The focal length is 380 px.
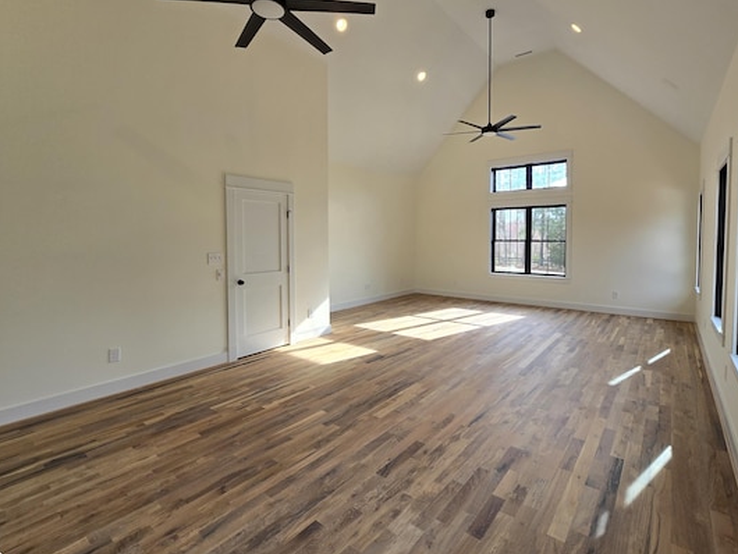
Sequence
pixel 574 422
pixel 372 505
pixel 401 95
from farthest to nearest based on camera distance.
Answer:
pixel 401 95
pixel 574 422
pixel 372 505

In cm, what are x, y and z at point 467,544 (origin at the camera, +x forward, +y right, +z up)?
(183, 47, -126)

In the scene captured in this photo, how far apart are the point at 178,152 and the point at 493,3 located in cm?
479

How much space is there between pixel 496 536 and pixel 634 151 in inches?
271

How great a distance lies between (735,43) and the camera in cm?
260

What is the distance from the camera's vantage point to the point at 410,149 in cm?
821

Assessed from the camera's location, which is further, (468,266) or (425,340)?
(468,266)

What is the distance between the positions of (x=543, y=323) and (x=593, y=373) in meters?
2.25

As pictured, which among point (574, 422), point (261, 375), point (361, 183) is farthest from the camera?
point (361, 183)

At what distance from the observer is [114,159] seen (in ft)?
11.8

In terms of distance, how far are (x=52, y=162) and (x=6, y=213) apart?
20.2 inches

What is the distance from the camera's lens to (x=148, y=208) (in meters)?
3.83

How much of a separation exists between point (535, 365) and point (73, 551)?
13.0 feet

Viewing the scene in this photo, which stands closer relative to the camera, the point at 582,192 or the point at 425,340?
the point at 425,340

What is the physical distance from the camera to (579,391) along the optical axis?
3467 mm

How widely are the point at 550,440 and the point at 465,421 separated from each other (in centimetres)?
63

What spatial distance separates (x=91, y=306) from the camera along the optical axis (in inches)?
140

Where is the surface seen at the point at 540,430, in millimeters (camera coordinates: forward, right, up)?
(2825, 1307, -1151)

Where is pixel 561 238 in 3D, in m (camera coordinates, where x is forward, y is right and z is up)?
(7.20, 3.85, 0.77)

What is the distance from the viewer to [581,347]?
4.78m

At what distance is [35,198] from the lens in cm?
321

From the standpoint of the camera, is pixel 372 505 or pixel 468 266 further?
pixel 468 266

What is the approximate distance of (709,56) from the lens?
116 inches
